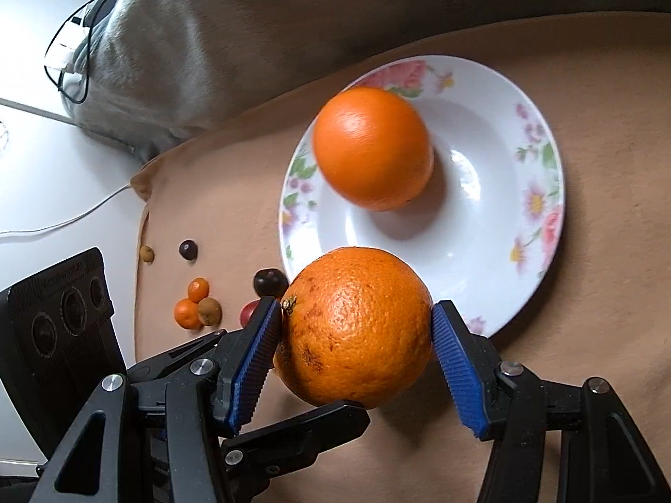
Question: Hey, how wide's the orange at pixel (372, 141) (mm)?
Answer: It measures about 59 millimeters.

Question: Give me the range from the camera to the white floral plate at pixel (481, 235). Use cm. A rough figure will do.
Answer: Around 16 centimeters.

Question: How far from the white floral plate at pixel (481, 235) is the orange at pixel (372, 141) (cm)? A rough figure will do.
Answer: About 7 centimeters, straight-line.

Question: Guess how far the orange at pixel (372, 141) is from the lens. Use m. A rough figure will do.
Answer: Around 0.15 meters.

